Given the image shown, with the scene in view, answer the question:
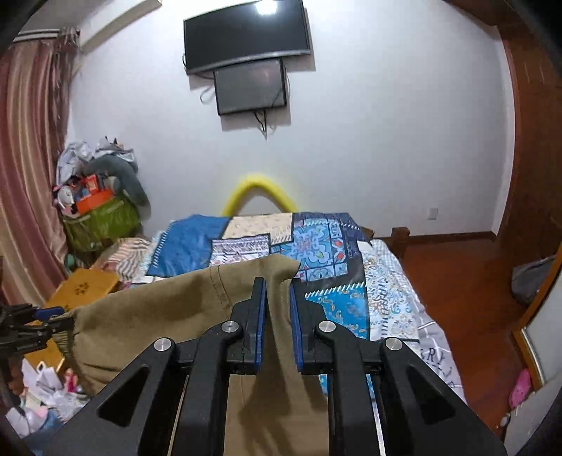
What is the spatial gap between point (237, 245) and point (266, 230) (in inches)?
3.66

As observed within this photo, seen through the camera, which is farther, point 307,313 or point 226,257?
point 226,257

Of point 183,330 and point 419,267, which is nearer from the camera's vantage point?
point 183,330

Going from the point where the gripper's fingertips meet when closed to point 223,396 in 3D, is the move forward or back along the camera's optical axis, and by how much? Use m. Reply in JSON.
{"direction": "back", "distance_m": 0.080}

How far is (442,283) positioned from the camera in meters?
1.059

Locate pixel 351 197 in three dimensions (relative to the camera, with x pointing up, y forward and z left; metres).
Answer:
(0.229, 1.331, -0.494)

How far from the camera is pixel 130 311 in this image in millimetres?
112

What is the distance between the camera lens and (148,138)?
1237 mm

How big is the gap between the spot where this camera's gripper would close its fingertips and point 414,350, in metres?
0.336

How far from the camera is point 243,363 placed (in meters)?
0.062

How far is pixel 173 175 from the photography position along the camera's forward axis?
1364mm

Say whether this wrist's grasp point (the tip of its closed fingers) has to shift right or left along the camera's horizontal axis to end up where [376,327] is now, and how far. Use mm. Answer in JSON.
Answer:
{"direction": "right", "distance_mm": 191}

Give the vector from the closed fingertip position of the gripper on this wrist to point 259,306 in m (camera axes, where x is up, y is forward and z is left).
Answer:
(0.005, -0.040, 0.008)

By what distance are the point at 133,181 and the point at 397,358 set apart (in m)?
1.681

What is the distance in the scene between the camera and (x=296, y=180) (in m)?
1.314

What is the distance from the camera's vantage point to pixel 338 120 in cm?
109.9

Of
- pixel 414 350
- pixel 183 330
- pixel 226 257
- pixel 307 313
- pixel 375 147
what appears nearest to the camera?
pixel 307 313

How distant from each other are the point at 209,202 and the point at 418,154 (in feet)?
4.772

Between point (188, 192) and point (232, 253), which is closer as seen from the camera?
point (232, 253)

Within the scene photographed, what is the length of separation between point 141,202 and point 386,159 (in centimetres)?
175.5

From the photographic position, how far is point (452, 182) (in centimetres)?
117.4

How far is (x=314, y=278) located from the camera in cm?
49.4

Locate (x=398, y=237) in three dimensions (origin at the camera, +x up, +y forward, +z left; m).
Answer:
(-0.020, 0.726, -0.463)

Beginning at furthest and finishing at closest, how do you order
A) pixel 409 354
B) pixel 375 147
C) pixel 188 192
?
pixel 188 192 → pixel 375 147 → pixel 409 354

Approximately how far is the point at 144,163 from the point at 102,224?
540mm

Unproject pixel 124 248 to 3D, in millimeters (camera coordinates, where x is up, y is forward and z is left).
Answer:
(-76, 850, 717)

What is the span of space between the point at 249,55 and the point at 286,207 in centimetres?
96.8
